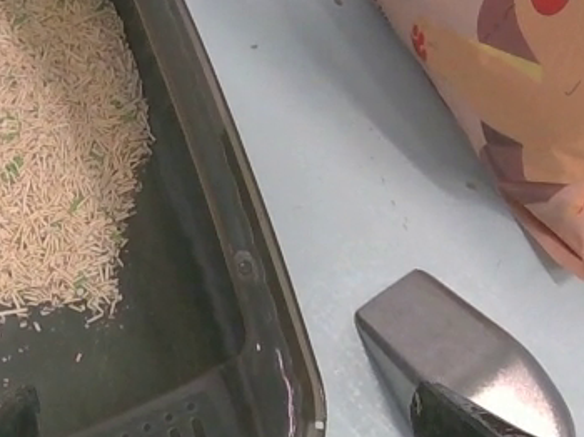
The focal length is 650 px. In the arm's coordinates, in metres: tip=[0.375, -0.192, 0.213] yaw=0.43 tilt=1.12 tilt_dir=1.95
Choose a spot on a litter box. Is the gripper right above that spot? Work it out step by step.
Litter box: pixel (184, 411)
Spot straight below the gripper: (199, 430)
Error right in the picture ~ -0.006 m
Error up in the picture ~ 0.008 m
Picture right, in the arm's axes = (cos(yaw), sin(yaw)) = (cos(0.43), sin(0.43)) = (0.909, 0.417)
Picture up, in the arm's axes = (-sin(yaw), cos(yaw)) = (-0.417, 0.909)
Move = error right * picture right + error up * picture up = -0.006 * (0.909, 0.417) + 0.008 * (-0.417, 0.909) = (-0.009, 0.005) m
Target = tip + move = (0.375, -0.192) + (-0.009, 0.005) = (0.366, -0.187) m
Length of the move = sqrt((-0.009)**2 + 0.005**2) = 0.010 m
Lined up (within 0.02 m)? 0.010 < 0.02, so yes
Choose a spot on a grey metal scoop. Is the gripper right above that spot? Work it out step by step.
Grey metal scoop: pixel (424, 336)
Spot straight below the gripper: (199, 430)
Error right in the picture ~ 0.125 m
Error up in the picture ~ 0.055 m
Picture right, in the arm's axes = (cos(yaw), sin(yaw)) = (cos(0.43), sin(0.43)) = (0.909, 0.417)
Picture up, in the arm's axes = (-sin(yaw), cos(yaw)) = (-0.417, 0.909)
Move = error right * picture right + error up * picture up = 0.125 * (0.909, 0.417) + 0.055 * (-0.417, 0.909) = (0.091, 0.102) m
Target = tip + move = (0.375, -0.192) + (0.091, 0.102) = (0.466, -0.090) m
Length of the move = sqrt(0.091**2 + 0.102**2) = 0.137 m
Lined up (within 0.02 m)? 0.137 >= 0.02, so no
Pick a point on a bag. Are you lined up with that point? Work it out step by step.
Bag: pixel (573, 34)
Spot straight below the gripper: (199, 430)
Error right in the picture ~ 0.177 m
Error up in the picture ~ 0.185 m
Picture right, in the arm's axes = (cos(yaw), sin(yaw)) = (cos(0.43), sin(0.43)) = (0.909, 0.417)
Picture up, in the arm's axes = (-sin(yaw), cos(yaw)) = (-0.417, 0.909)
Move = error right * picture right + error up * picture up = 0.177 * (0.909, 0.417) + 0.185 * (-0.417, 0.909) = (0.084, 0.242) m
Target = tip + move = (0.375, -0.192) + (0.084, 0.242) = (0.459, 0.050) m
Length of the move = sqrt(0.084**2 + 0.242**2) = 0.256 m
Lined up (within 0.02 m)? 0.256 >= 0.02, so no
